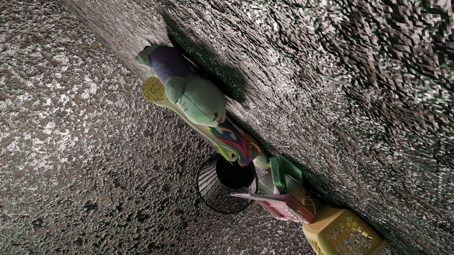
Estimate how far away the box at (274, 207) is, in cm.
88.9
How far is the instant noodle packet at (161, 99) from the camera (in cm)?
112.0
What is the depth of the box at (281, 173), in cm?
83.8
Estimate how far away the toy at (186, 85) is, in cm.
66.9
